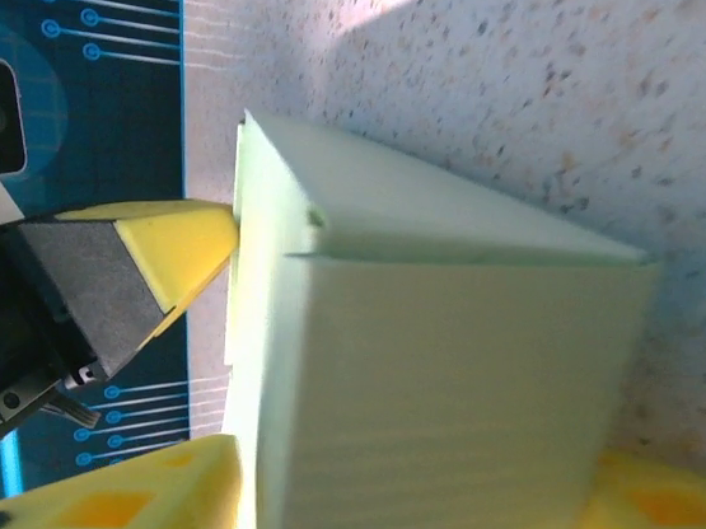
[request] Give the depth of the spot at <8, 501> relative to the camera.
(A) 0.108 m
(B) 0.068 m
(C) 0.267 m
(D) 0.170 m
[reply] B
[request] Estimate the camera's range to the spot at <85, 228>.
(A) 0.529 m
(B) 0.361 m
(C) 0.246 m
(D) 0.168 m
[reply] D
[request] Estimate how far from the lens the spot at <571, 214> is.
(A) 0.099 m
(B) 0.032 m
(C) 0.057 m
[reply] A
